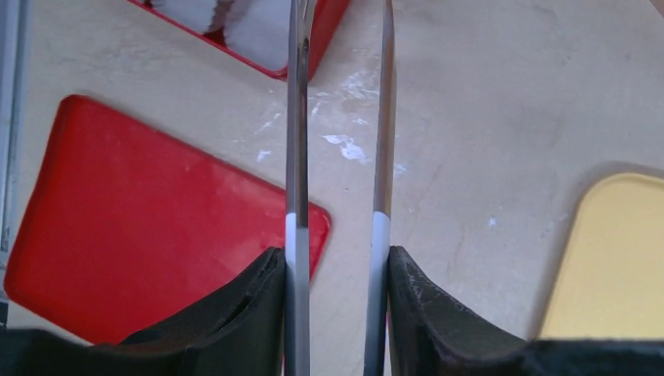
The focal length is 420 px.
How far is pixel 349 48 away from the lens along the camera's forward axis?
0.324 metres

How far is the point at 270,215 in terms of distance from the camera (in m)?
0.351

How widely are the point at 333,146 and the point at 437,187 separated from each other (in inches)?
3.49

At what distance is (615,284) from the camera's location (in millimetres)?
312

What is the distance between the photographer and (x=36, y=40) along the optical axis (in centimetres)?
36.8

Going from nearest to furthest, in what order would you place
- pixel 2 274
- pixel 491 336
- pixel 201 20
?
1. pixel 491 336
2. pixel 201 20
3. pixel 2 274

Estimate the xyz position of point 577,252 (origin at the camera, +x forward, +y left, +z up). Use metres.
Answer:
(0.314, -0.192, -0.050)

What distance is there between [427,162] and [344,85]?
8.8cm

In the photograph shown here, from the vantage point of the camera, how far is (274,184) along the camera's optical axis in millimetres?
350

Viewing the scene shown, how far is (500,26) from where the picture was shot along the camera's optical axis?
0.302 metres

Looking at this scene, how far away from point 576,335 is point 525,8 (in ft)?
0.845

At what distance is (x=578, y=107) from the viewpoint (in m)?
0.301

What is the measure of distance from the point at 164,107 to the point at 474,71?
25.1 centimetres

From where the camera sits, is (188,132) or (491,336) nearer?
(491,336)

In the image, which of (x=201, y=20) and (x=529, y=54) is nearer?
(x=529, y=54)

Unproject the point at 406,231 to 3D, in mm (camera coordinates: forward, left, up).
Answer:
(337, -61, -35)

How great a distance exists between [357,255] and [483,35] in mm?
197

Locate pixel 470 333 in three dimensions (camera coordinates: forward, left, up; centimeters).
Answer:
(7.3, -2.5, -2.6)

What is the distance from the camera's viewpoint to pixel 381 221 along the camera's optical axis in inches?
5.29

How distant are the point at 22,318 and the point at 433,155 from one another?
40.6 cm

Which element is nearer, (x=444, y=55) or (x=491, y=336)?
(x=491, y=336)

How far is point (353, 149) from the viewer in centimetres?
33.5

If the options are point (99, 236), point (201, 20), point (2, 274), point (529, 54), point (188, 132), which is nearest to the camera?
point (529, 54)
